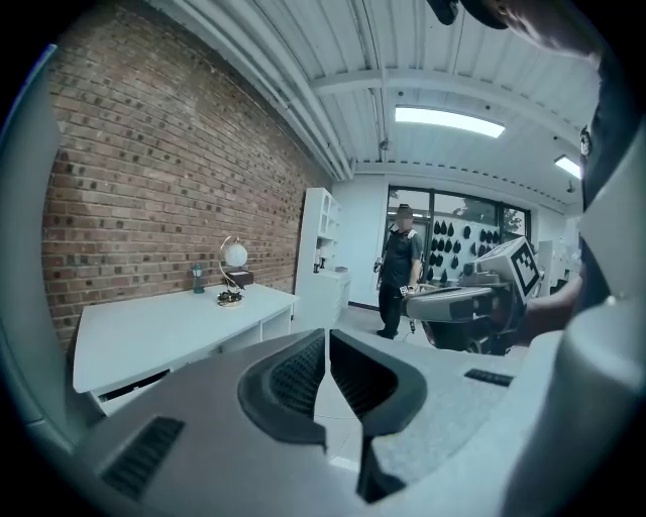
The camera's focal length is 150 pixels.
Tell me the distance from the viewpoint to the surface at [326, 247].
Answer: 2.52m.
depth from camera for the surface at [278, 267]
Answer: 1.74m.
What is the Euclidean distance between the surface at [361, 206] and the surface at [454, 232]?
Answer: 1.97m.
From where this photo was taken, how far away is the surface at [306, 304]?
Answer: 1.99m.
